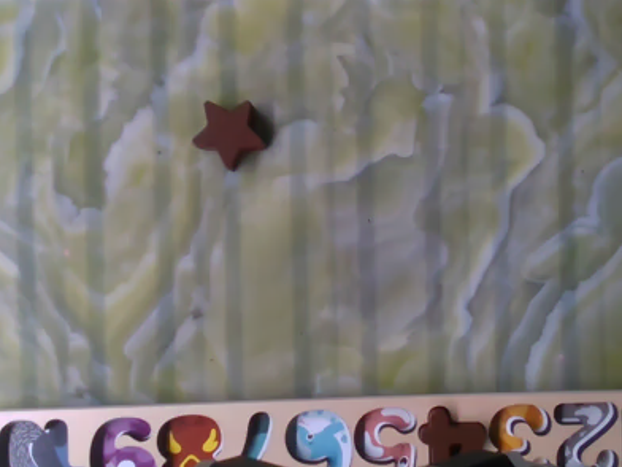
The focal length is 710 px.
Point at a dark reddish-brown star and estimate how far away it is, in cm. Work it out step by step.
Location: (229, 134)
Opposite edges: (195, 135), (259, 135)
Size in the image = 259 − 195 = 64 px
Actual size ≈ 3.6 cm
Depth = focal length × actual size ÷ size in the image = 710 × 3.6 ÷ 64 = 39.9 cm
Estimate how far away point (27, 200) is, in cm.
42.0
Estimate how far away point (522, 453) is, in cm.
42.0
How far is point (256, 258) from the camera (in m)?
0.423
